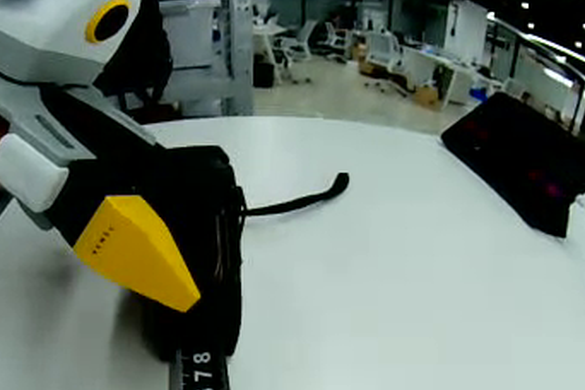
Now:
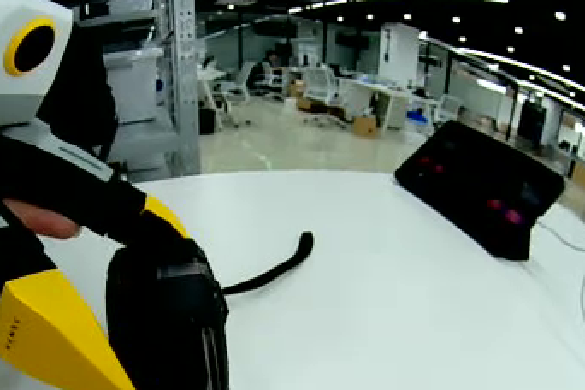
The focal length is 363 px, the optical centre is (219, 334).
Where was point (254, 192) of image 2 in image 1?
[297, 134]
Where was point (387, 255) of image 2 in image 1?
[420, 204]
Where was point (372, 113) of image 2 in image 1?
[434, 85]
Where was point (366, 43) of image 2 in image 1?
[433, 15]
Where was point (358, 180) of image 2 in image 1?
[405, 138]
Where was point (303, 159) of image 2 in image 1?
[361, 122]
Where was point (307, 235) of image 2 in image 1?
[343, 175]
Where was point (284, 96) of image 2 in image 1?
[346, 58]
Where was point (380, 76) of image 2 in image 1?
[445, 49]
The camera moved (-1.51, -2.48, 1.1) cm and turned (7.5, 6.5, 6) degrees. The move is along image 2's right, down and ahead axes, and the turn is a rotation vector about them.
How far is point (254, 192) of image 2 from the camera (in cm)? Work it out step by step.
In image 1: (297, 134)
Lens distortion: too large to triangulate
Depth by eye ≈ 40.1 cm
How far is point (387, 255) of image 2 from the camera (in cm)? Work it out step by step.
In image 1: (420, 204)
Lens distortion: too large to triangulate
Depth by eye ≈ 30.0 cm
